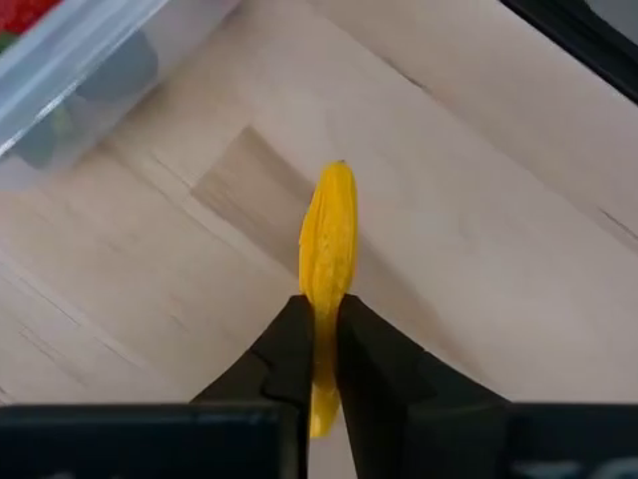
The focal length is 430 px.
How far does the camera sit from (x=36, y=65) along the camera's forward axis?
78mm

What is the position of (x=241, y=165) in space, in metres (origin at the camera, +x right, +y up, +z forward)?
(-0.027, 0.025, 0.147)

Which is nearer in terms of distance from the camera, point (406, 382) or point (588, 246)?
point (406, 382)

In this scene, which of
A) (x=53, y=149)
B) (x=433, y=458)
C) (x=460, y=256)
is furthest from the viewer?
(x=460, y=256)

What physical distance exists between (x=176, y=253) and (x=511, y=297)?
116 millimetres

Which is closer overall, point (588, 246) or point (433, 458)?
point (433, 458)

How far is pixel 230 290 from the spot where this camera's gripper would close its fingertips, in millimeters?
44

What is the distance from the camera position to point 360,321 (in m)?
0.090

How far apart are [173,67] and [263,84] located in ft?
0.104

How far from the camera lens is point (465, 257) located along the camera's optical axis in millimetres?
154

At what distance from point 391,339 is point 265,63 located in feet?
0.377

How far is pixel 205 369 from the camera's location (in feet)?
0.440

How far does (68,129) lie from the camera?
12.4cm

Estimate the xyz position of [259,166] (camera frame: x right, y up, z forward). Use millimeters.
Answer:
(-21, 25, 148)

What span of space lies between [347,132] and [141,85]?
0.071m

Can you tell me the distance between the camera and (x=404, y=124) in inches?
6.26

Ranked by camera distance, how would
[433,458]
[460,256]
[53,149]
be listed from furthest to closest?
[460,256] → [53,149] → [433,458]

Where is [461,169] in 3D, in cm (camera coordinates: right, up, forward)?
(5.1, 2.5, 15.9)

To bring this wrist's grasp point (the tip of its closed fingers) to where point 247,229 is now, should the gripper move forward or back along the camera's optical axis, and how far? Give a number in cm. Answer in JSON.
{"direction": "forward", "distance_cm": 3.4}

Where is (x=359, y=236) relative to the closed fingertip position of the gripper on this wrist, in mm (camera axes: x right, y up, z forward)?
(11, 21, 40)

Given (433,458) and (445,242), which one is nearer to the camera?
(433,458)

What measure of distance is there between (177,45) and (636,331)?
18.7 centimetres

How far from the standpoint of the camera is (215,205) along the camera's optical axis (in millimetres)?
143

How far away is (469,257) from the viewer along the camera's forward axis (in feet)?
0.507

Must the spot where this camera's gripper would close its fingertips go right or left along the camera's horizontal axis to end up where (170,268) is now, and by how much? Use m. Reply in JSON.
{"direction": "left", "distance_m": 0.051}

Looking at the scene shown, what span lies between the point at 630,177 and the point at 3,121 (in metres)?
0.200

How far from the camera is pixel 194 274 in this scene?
13.8cm
